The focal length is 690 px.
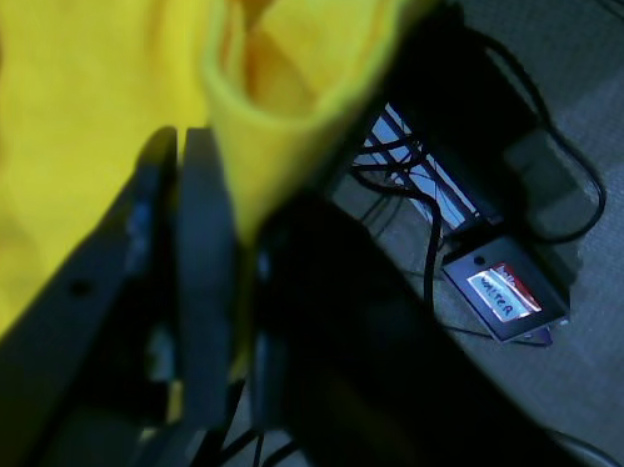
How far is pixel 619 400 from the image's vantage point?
0.916m

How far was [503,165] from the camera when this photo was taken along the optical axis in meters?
0.761

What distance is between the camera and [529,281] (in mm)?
785

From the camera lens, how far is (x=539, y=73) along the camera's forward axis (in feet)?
2.440

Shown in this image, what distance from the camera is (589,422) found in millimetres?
946

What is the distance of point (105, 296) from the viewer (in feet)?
0.256

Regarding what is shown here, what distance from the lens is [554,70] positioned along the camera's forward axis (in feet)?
2.429

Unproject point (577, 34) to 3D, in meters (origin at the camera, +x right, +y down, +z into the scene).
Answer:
(0.258, -0.197, 0.718)

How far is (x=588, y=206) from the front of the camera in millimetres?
801

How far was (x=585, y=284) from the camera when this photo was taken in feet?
2.784
